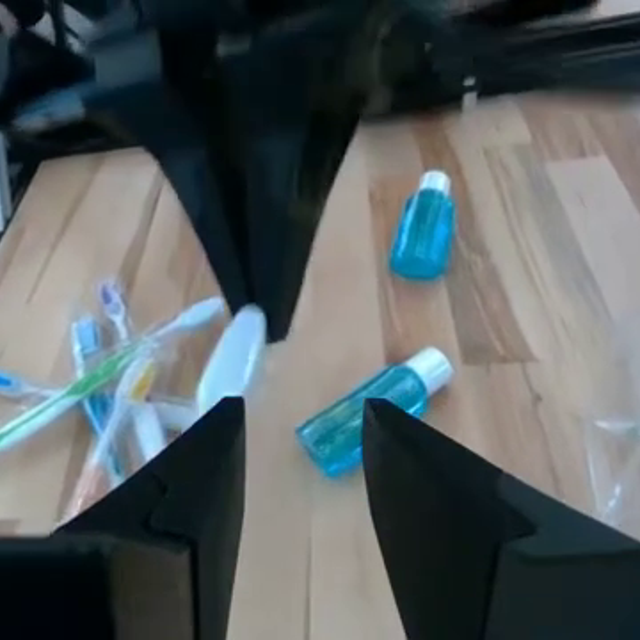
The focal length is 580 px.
Suppose a robot drags the white cap located at [429, 363] a little to the right. Relative to the image, is that away from the centre or toward the centre? away from the centre
Would pushing the white cap located at [429, 363] to the left, as seen from the camera, move it toward the toothbrush located at [29, 424]? yes
